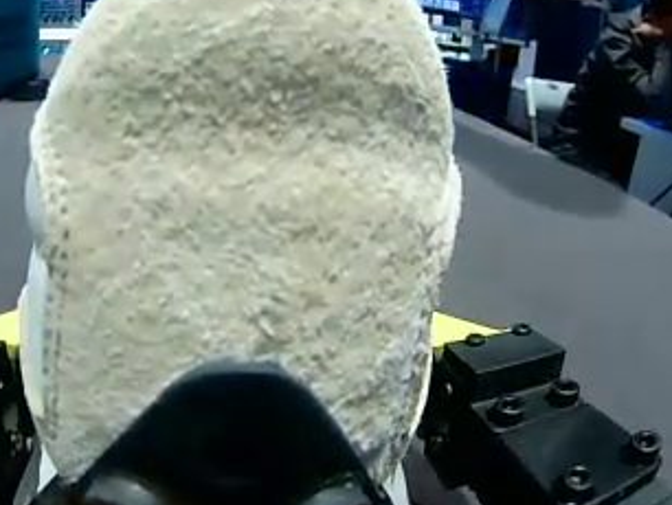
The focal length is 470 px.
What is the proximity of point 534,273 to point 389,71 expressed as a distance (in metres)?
0.201

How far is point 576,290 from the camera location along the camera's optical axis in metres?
0.216

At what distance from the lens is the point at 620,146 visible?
1.259 metres

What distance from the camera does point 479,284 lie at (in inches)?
8.46

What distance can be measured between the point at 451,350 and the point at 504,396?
15mm

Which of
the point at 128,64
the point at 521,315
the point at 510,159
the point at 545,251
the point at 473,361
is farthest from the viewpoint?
the point at 510,159

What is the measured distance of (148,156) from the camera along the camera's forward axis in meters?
0.052

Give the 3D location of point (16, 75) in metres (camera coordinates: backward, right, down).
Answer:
(-0.448, -0.396, -0.205)

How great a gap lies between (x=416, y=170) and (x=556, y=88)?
1902 millimetres

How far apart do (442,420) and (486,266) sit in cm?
15.5

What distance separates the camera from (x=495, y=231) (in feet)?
0.885

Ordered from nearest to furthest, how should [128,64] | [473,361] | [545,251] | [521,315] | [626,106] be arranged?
1. [128,64]
2. [473,361]
3. [521,315]
4. [545,251]
5. [626,106]

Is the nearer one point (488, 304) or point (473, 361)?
point (473, 361)

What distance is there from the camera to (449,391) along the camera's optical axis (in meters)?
0.087

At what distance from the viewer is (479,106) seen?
262.8 centimetres

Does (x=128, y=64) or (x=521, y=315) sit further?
(x=521, y=315)

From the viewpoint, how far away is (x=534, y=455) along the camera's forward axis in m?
0.061

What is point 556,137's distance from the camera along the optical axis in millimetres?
1534

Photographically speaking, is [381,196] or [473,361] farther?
[473,361]

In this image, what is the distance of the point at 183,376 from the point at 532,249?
23.9 cm

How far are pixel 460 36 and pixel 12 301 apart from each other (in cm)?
284.9

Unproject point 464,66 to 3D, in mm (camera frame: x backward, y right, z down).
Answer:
(-2596, 817, -1072)

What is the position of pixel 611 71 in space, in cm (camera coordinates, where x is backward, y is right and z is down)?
(-117.7, 87.9, -48.1)
